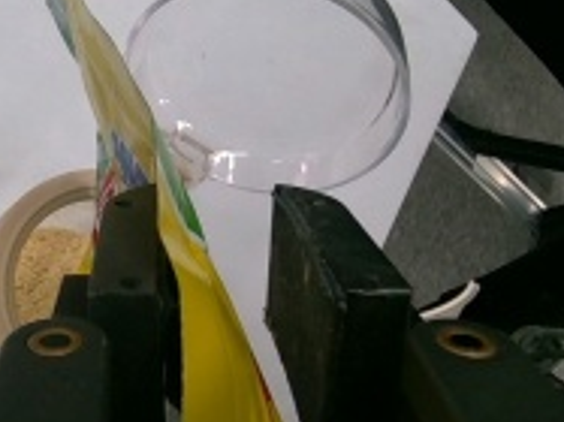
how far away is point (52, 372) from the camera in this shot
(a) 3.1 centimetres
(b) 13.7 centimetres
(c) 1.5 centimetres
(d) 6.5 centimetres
d
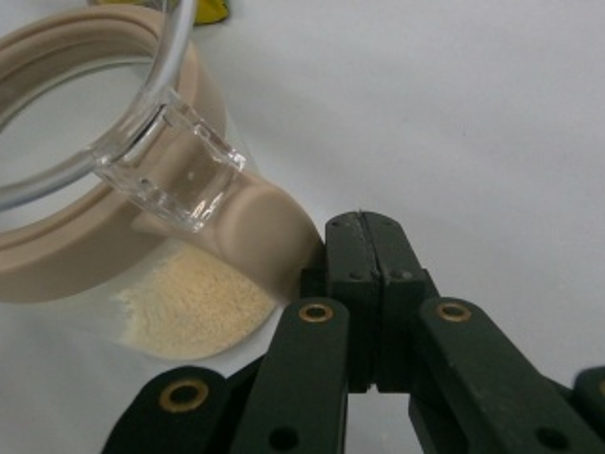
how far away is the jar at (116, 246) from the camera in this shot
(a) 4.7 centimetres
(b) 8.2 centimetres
b
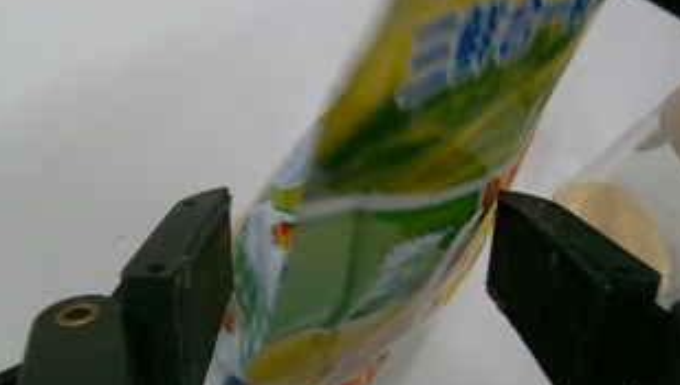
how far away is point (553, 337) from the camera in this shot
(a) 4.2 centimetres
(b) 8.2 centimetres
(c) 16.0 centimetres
b
